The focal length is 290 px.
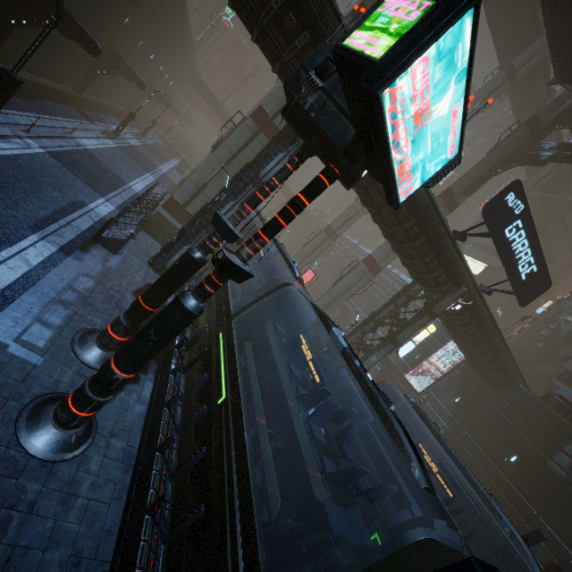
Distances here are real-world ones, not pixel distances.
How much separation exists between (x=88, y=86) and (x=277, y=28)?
23.2 metres

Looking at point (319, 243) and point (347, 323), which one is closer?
point (319, 243)

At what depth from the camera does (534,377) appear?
112 ft

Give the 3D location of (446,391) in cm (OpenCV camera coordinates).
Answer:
(1549, 1022, 2761)

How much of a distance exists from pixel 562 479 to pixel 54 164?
116 ft

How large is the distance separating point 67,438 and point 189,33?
5099 cm

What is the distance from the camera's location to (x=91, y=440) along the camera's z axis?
19.8 ft

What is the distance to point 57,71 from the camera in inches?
845

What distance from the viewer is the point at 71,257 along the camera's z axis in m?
9.57

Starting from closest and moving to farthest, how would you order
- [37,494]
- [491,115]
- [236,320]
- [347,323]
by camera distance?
1. [37,494]
2. [236,320]
3. [347,323]
4. [491,115]

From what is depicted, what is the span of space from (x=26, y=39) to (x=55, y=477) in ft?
78.7

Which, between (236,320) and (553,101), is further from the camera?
(553,101)

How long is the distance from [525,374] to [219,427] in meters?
41.8

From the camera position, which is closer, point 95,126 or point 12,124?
point 12,124

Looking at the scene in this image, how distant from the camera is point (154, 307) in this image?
743 centimetres

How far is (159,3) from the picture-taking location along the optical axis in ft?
82.3

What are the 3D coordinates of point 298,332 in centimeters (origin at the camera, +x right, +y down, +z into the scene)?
(50, 191, 1185)

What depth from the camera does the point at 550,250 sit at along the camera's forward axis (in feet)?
150

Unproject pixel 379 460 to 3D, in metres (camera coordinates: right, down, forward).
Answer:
(4.36, 8.15, 13.34)

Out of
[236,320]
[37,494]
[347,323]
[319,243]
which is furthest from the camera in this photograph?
[347,323]

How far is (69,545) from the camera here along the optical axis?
469 cm

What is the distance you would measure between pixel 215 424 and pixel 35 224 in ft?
28.4

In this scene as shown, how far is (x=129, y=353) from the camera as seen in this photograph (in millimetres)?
5195
